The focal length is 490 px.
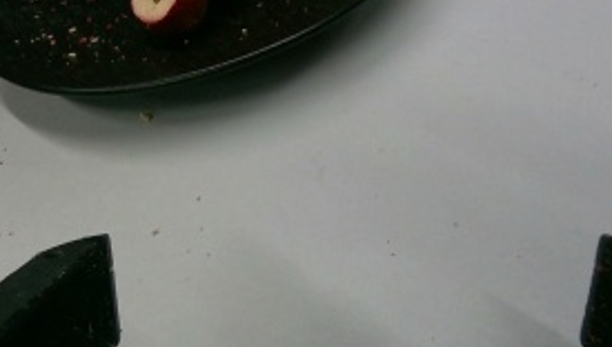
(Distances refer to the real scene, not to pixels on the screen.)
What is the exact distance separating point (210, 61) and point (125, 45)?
5.4cm

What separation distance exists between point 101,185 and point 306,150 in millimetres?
72

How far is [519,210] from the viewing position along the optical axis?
133 millimetres

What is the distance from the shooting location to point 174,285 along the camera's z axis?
0.450ft

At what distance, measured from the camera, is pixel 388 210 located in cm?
14.1

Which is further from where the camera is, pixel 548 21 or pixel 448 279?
pixel 548 21

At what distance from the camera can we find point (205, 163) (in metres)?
0.17

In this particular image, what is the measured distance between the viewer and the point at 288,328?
4.84 inches

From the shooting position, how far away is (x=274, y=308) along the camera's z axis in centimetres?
12.7

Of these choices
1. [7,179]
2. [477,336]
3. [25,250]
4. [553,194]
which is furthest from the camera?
[7,179]

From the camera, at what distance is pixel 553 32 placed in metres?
0.18

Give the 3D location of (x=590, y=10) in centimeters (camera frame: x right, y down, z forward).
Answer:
(10.4, -6.0, 18.0)

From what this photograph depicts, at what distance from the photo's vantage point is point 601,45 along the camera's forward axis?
16.8 centimetres

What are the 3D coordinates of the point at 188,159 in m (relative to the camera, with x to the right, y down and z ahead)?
(-0.041, -0.005, 0.169)

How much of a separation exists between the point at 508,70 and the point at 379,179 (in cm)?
6.3

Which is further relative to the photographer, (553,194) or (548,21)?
(548,21)

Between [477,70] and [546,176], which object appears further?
[477,70]

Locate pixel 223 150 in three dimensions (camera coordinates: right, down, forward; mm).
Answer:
(-29, -8, 168)

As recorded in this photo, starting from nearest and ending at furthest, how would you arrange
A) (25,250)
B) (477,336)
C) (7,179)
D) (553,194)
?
(477,336) → (553,194) → (25,250) → (7,179)

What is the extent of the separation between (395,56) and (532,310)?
4.15 inches

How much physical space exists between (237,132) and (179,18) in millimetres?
49

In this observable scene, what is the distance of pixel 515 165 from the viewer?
0.14 m

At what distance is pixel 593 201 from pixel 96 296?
125 mm
